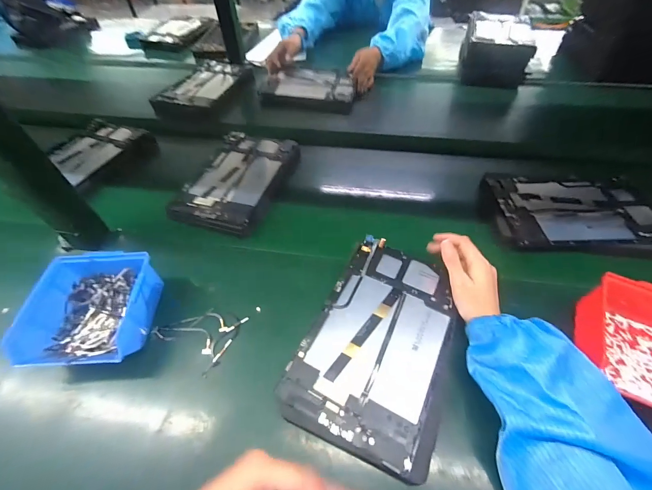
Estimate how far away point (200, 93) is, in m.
0.811
